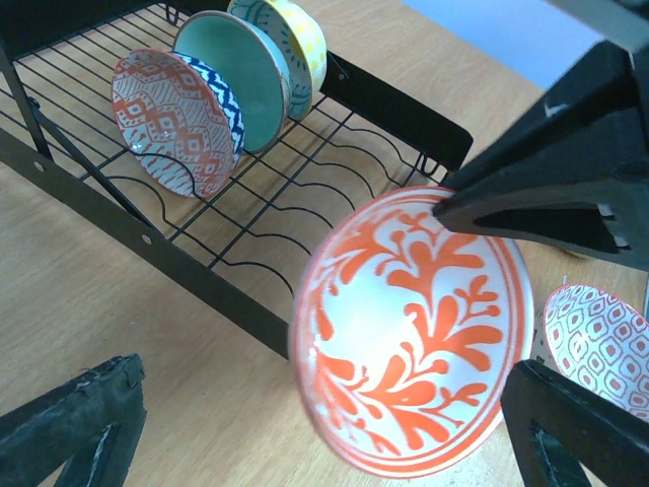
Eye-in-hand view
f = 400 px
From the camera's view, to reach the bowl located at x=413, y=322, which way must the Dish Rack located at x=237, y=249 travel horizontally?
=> Right.
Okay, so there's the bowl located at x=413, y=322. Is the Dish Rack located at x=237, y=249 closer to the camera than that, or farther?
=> Farther.
